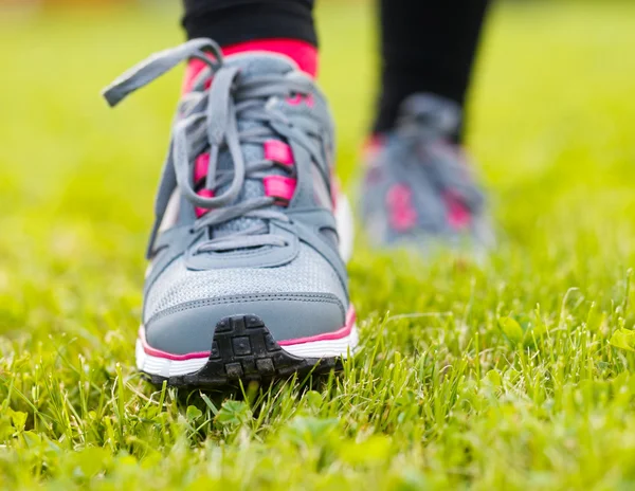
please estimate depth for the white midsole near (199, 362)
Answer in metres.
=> 0.51 metres
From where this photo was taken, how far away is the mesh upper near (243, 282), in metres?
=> 0.52 metres
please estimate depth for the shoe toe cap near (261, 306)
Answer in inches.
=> 20 inches
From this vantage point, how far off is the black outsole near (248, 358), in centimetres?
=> 49 centimetres
